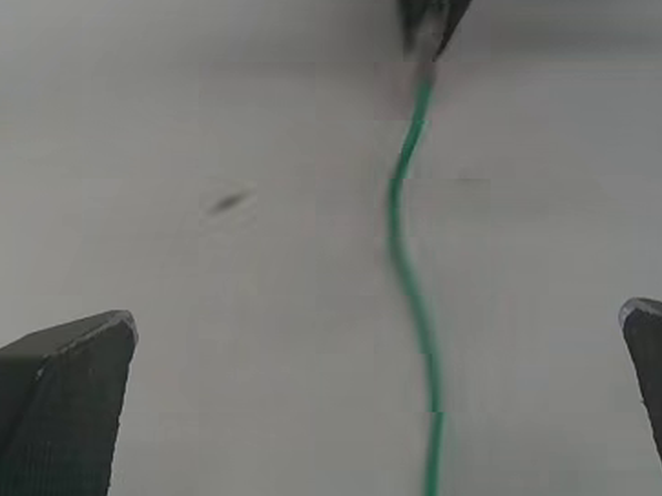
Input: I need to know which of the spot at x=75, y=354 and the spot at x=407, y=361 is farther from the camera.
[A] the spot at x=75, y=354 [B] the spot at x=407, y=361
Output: [B]
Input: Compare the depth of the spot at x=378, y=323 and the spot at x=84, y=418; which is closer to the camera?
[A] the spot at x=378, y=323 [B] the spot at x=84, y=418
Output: [B]
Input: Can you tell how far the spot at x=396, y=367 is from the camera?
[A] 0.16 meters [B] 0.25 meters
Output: [A]
